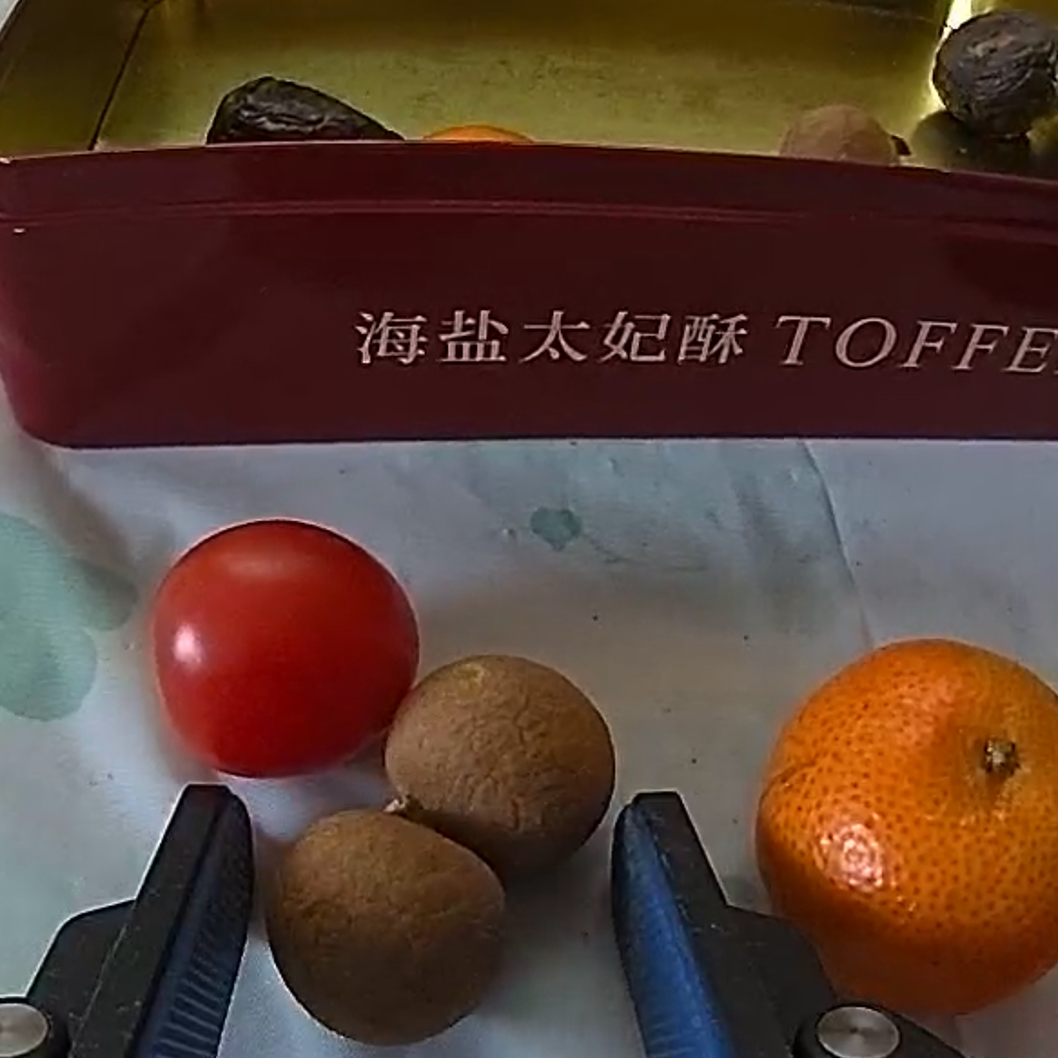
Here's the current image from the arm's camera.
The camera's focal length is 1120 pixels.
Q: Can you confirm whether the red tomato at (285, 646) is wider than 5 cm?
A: no
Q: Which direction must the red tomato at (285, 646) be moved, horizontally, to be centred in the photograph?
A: right
